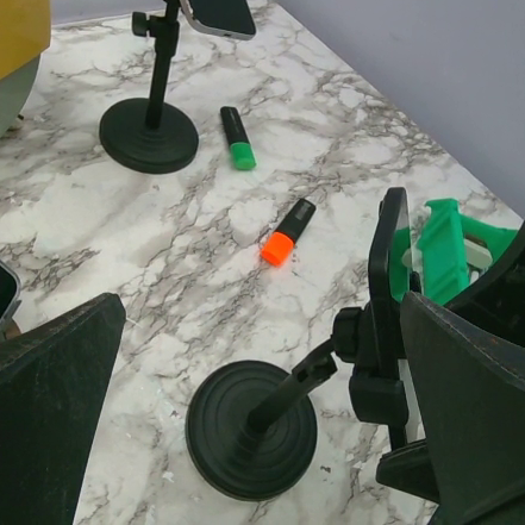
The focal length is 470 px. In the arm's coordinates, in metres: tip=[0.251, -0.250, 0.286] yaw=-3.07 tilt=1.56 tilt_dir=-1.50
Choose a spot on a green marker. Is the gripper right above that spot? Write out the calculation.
Green marker: at (243, 156)
Spot straight below the gripper: (157, 488)
Offset right in the picture ~ 0.038 m
Offset up in the picture ~ 0.361 m
Picture right, in the arm's axes = (cos(yaw), sin(yaw)) = (cos(-3.07), sin(-3.07)) = (-0.997, -0.072)
Picture up, in the arm's axes = (-sin(yaw), cos(yaw)) = (0.072, -0.997)
Move = offset right * picture right + offset up * picture up = 0.038 * (-0.997, -0.072) + 0.361 * (0.072, -0.997) = (-0.012, -0.363) m
New position = tip + move = (0.251, -0.250) + (-0.012, -0.363) = (0.239, -0.613) m
Distance to move = sqrt((-0.012)**2 + (-0.363)**2) = 0.363 m
Lined up (within 0.02 m)? 0.363 >= 0.02, so no
